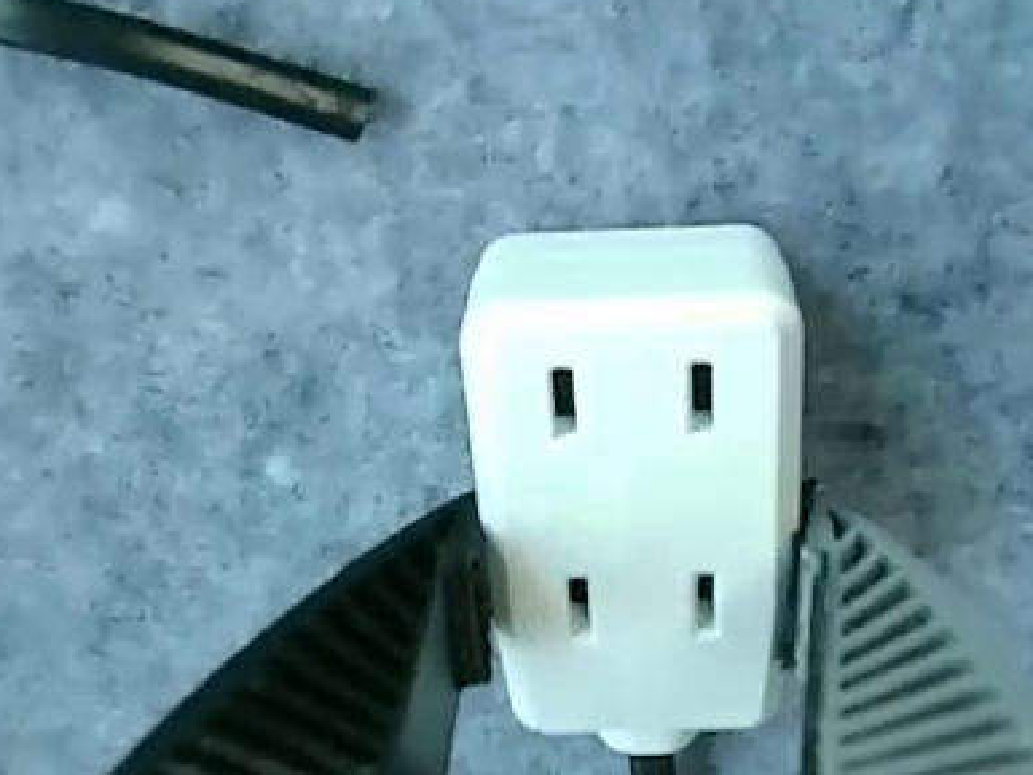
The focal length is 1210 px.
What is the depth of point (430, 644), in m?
0.105
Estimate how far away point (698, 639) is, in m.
0.116
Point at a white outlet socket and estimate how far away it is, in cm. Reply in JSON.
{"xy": [631, 427], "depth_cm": 10.6}
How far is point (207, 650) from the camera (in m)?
0.142
